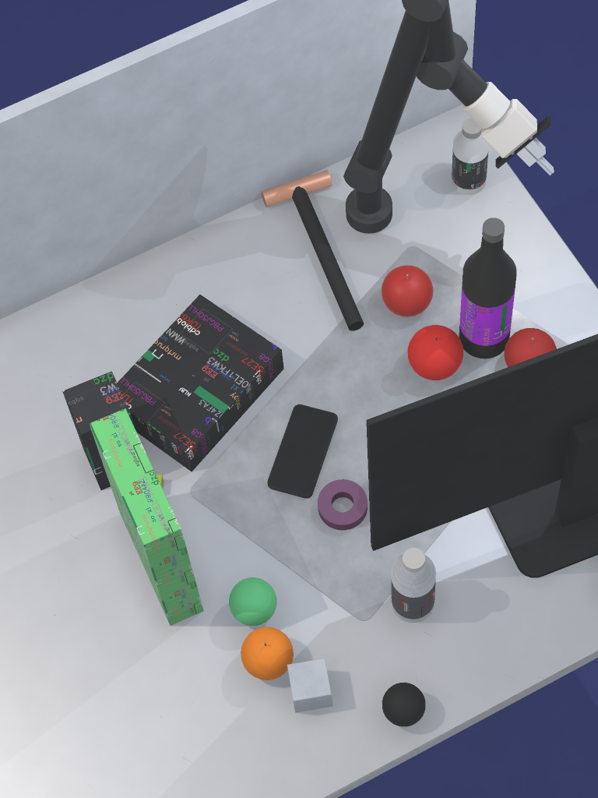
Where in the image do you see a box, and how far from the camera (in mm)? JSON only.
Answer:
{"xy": [198, 381], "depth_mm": 2580}

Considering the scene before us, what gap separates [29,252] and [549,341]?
77.8cm

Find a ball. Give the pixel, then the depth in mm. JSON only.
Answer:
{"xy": [403, 704], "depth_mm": 2342}

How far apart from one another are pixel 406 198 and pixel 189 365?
18.35 inches

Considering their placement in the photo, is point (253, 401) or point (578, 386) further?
point (253, 401)

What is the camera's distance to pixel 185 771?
237.3 cm

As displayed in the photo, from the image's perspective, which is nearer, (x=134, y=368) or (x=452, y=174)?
(x=134, y=368)

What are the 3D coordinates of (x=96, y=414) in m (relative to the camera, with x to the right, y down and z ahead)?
(-0.278, 0.021, 2.424)

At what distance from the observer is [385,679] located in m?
2.419

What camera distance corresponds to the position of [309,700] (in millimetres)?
2368

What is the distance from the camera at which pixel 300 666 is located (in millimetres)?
2379

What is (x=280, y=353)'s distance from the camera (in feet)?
8.545

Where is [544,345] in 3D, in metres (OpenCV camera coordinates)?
(0.358, -0.078, 2.569)

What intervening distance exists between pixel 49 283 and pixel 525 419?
0.859 metres

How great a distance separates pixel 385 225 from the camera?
2749mm

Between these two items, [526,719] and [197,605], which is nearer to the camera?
[197,605]

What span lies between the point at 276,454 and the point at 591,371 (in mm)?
593

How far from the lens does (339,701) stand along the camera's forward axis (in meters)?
2.408

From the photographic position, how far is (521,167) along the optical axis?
145.87 inches
